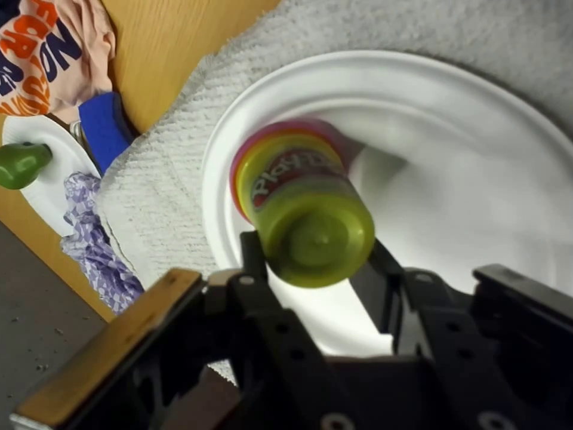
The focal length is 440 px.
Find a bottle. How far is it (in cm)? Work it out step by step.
Location: (304, 200)
Opposite edges: (256, 230), (350, 182)
Span in the image = √((350 − 256)² + (230 − 182)²) = 106 px
True span ≈ 3.5 cm
Depth = focal length × true span / span in the image = 440 × 3.5 / 106 = 14.5 cm
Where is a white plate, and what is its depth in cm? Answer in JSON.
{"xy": [485, 227], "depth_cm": 16.8}
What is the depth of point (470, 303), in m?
0.123
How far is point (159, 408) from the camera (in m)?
0.102
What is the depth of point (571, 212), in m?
0.145
